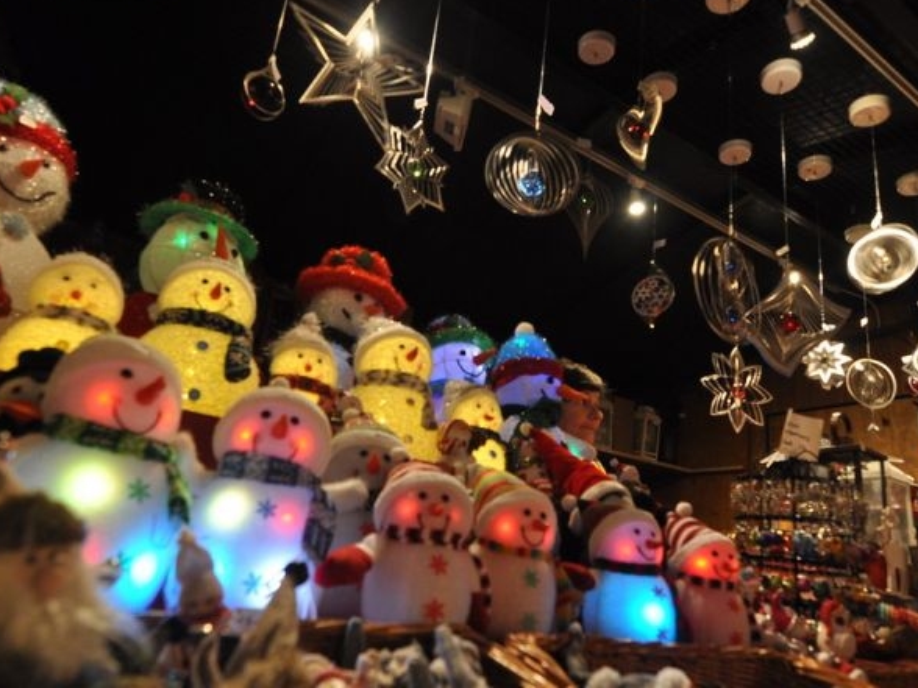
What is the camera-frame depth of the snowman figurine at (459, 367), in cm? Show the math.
Edges: (436, 318), (443, 419)
Actual size across the line of sight: about 30.1 cm
Size in the image = sqrt((443 - 436)^2 + (419 - 318)^2) = 101 px
Focal length: about 700 px
Distance from the camera = focal length * actual size / size in the image = 700 * 30.1 / 101 = 208.6 cm
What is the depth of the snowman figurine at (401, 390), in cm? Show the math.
Edges: (400, 322), (412, 458)
Actual size across the line of sight: about 32.0 cm
Size in the image = sqrt((412 - 400)^2 + (458 - 322)^2) = 137 px
Distance from the camera = focal length * actual size / size in the image = 700 * 32.0 / 137 = 163.5 cm
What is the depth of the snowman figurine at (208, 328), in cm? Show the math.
Edges: (214, 257), (214, 418)
Actual size across the line of sight: about 30.5 cm
Size in the image = 418 - 257 = 161 px
Distance from the camera = focal length * actual size / size in the image = 700 * 30.5 / 161 = 132.6 cm
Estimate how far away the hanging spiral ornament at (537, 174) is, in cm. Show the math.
Edges: (484, 174), (580, 174)
Actual size across the line of sight: about 26.6 cm
Size in the image = 580 - 484 = 96 px
Distance from the camera = focal length * actual size / size in the image = 700 * 26.6 / 96 = 194.0 cm
